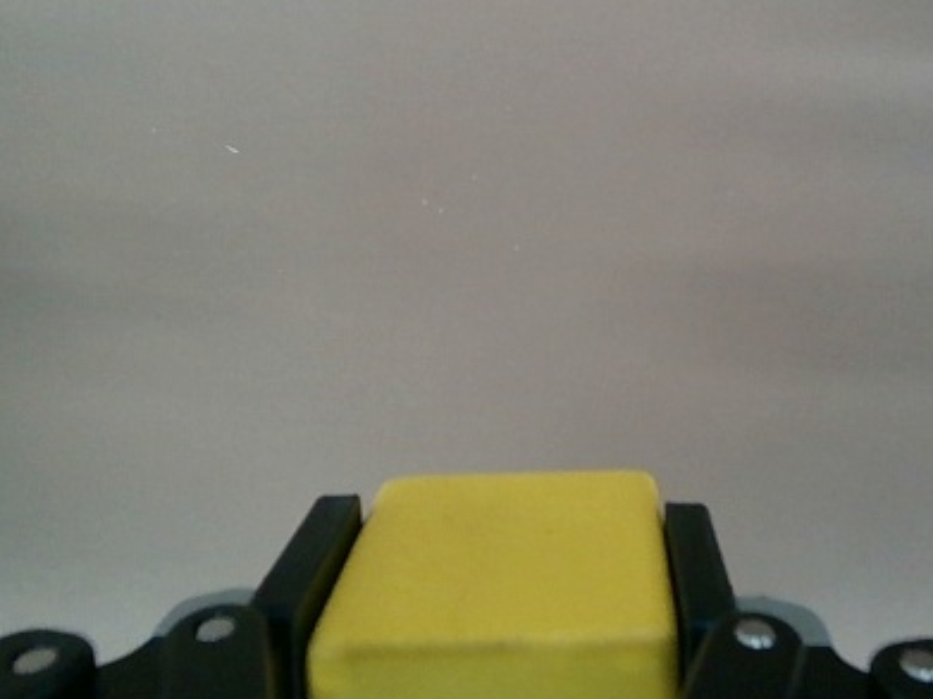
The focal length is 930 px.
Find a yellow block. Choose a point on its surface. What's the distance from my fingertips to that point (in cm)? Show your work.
Where the fingertips would meet: pixel (517, 552), depth ≈ 16.4 cm
Yellow block: pixel (497, 604), depth ≈ 12.5 cm
Ahead = object depth - fingertip depth = 12.5 - 16.4 = -3.9 cm
Right of the fingertips ≈ 0.0 cm
Down from the fingertips ≈ -0.7 cm
Total distance = √(ahead² + right² + down²) = √((-3.9)² + 0.0² + (-0.7)²) = 4.0 cm
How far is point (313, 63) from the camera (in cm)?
45.6
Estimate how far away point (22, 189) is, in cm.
47.2
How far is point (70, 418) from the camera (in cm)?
51.4
